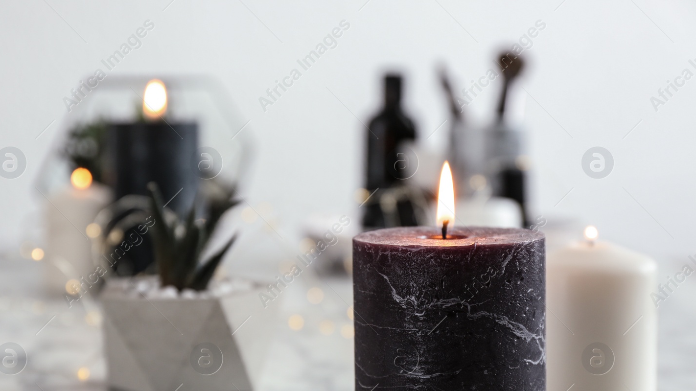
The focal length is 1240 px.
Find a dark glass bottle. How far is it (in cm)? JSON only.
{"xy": [387, 157], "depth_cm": 98.6}
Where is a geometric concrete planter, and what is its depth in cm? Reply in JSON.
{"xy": [183, 340], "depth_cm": 66.4}
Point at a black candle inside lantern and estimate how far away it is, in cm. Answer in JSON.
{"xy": [154, 164], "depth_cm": 86.7}
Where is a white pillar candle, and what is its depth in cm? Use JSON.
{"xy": [601, 333], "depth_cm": 62.5}
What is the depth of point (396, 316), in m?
0.55
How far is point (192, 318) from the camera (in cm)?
66.3
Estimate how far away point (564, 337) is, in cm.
62.9
